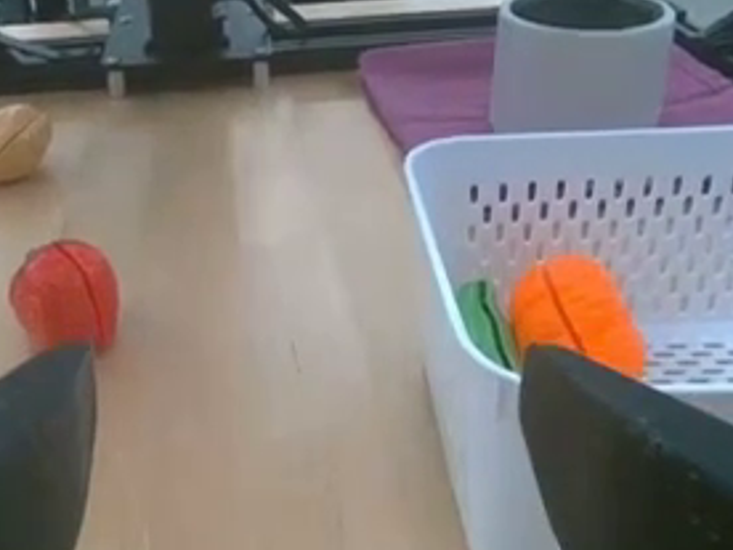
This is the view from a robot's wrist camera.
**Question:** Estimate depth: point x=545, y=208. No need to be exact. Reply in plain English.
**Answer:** From where the picture was taken, point x=545, y=208 is about 36 centimetres away.

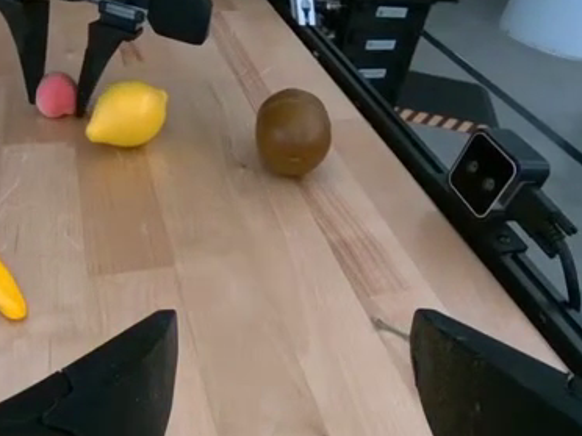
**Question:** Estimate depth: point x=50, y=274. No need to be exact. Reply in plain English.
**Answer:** From where the picture was taken, point x=50, y=274 is about 25 centimetres away.

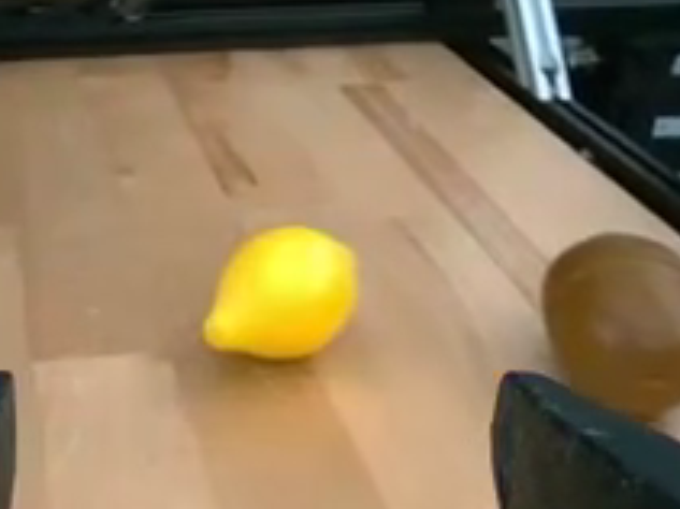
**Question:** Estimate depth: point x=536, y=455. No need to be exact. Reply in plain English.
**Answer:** From where the picture was taken, point x=536, y=455 is about 10 centimetres away.

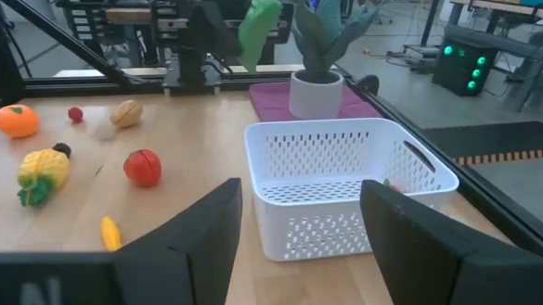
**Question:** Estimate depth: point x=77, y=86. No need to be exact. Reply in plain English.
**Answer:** From where the picture was taken, point x=77, y=86 is about 64 centimetres away.

